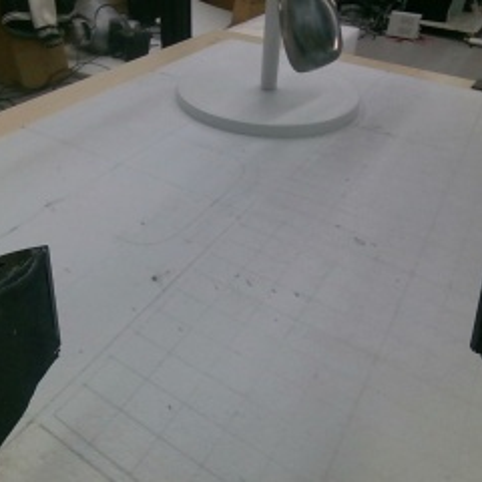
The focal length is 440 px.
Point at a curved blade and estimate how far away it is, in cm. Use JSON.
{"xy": [310, 31], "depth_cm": 38.7}
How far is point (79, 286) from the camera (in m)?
0.269
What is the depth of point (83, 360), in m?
0.228
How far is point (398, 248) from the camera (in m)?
0.306
